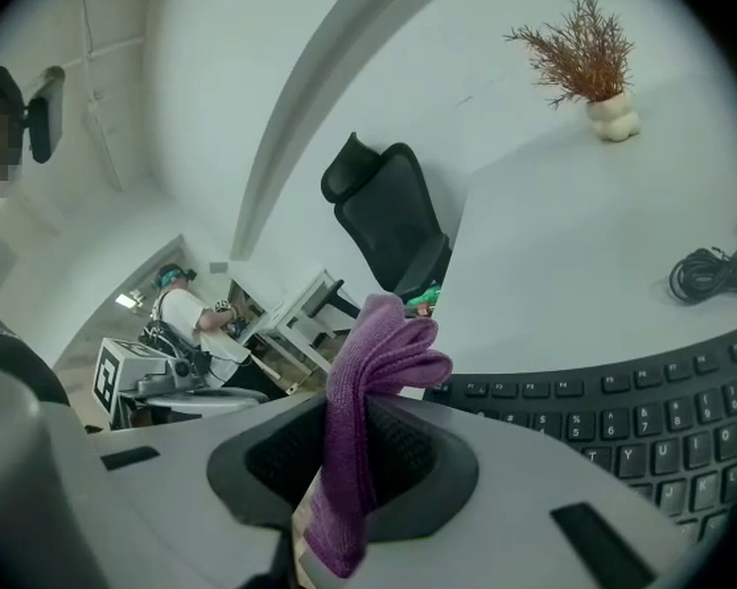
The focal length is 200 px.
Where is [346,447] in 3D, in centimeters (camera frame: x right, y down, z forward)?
(-1.0, 7.9, 8.8)

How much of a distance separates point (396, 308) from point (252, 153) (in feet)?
3.908

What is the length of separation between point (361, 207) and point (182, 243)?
2.473 metres

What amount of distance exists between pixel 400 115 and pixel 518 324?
83.2 centimetres

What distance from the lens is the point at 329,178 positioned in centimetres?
83.1

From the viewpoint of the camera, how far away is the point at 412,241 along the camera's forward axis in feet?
2.621

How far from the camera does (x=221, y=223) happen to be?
1444 millimetres

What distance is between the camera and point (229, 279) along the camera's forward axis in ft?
7.646

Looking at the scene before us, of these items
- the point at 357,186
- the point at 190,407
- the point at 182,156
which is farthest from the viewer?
the point at 182,156

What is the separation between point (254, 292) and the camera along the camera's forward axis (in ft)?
7.411

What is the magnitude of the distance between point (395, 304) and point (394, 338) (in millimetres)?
23

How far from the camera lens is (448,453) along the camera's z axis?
0.053 metres

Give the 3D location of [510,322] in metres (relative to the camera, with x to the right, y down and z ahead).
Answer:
(0.134, 0.026, 0.169)

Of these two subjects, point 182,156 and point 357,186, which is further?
point 182,156

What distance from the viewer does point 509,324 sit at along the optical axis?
169 millimetres

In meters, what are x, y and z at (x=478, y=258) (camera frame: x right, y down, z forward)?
(0.164, -0.053, 0.279)

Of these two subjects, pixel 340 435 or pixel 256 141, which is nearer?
pixel 340 435

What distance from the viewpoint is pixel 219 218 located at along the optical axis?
4.573 feet

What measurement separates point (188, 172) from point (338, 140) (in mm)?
1444

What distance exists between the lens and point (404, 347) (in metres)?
0.110

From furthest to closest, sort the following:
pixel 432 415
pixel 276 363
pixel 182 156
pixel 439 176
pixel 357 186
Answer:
1. pixel 276 363
2. pixel 182 156
3. pixel 357 186
4. pixel 439 176
5. pixel 432 415

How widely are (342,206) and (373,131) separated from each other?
1.231ft

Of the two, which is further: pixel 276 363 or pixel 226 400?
pixel 276 363
